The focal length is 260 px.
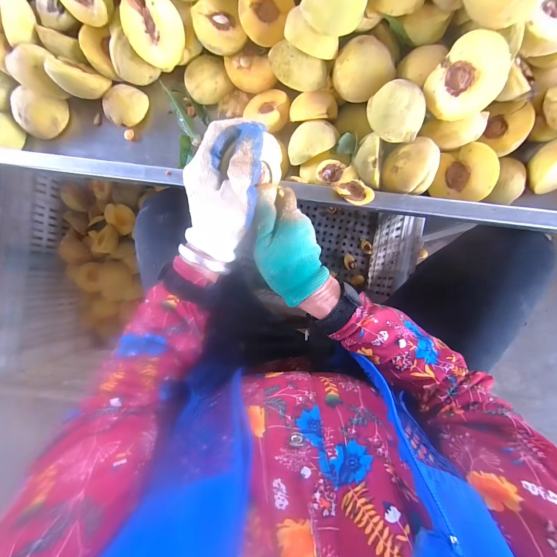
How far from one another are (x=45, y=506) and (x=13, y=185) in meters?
0.63

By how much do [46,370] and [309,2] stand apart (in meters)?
0.86

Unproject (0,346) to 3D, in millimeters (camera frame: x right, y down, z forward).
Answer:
(-558, 137, 529)

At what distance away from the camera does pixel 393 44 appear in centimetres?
31.0

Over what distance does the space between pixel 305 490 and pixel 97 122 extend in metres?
0.51

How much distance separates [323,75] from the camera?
315 mm

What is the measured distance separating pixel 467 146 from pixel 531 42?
98 mm

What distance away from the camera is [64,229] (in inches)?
24.93

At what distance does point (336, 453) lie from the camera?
20.7cm

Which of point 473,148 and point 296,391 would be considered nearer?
point 296,391

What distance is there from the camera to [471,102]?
27.2cm

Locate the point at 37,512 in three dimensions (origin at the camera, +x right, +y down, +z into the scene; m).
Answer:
(-0.152, 0.147, 0.166)

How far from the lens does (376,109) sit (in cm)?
29.2

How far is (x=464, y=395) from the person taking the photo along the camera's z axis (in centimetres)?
25.0

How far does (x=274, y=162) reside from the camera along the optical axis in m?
0.27

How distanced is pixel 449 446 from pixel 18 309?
76.6 cm

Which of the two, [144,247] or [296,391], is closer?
[296,391]

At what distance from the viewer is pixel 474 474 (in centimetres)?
19.8

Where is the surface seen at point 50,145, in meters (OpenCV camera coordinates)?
(-0.336, -0.196, 0.389)

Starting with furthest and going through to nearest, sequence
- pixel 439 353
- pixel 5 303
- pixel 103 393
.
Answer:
pixel 5 303, pixel 439 353, pixel 103 393

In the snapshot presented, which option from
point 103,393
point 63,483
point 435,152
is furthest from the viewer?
point 435,152

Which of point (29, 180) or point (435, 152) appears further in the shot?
point (29, 180)
